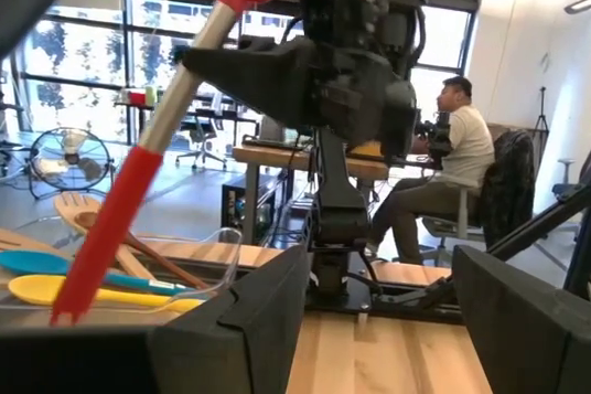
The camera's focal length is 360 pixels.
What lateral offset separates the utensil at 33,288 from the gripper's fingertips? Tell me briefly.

295 mm to the left to line up with the utensil at 33,288.

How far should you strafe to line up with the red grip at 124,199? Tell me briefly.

About 152 mm to the left.

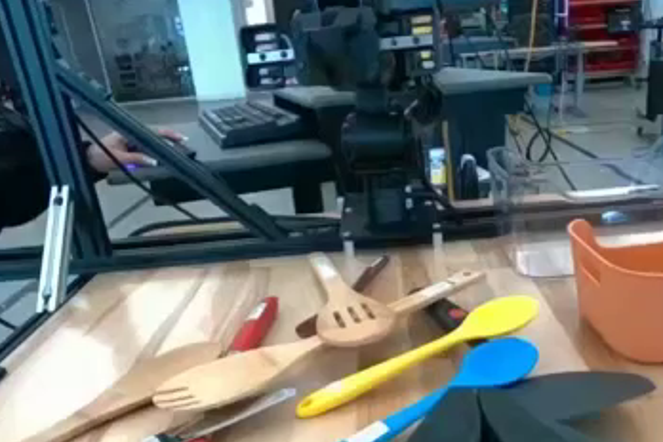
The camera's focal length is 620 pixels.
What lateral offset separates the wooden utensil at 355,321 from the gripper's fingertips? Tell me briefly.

61 mm to the left to line up with the wooden utensil at 355,321.

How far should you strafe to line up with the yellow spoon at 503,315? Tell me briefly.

About 56 mm to the right.

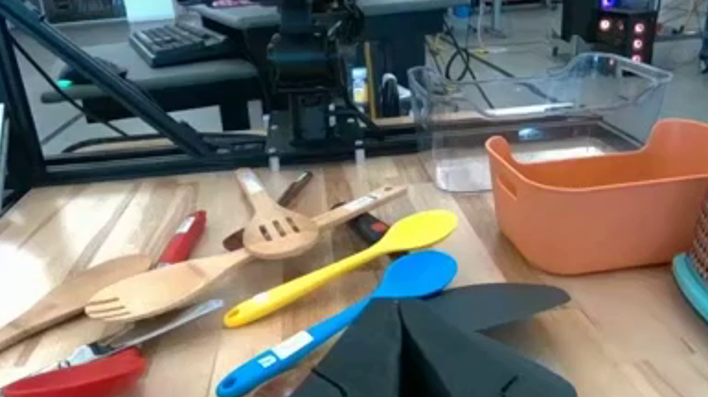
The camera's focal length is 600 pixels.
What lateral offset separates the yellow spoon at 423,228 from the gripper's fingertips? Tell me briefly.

56 mm to the right to line up with the yellow spoon at 423,228.

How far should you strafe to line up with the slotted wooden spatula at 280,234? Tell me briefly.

About 61 mm to the left.

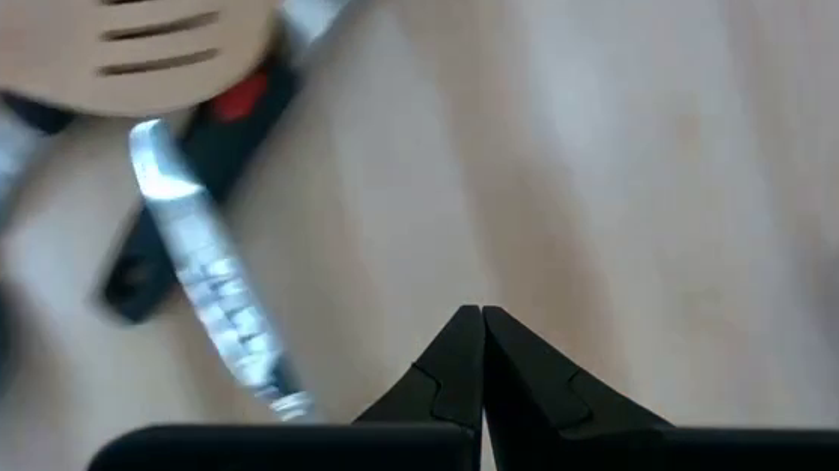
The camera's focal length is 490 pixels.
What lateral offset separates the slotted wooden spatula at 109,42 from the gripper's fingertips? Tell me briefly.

120 mm to the left to line up with the slotted wooden spatula at 109,42.

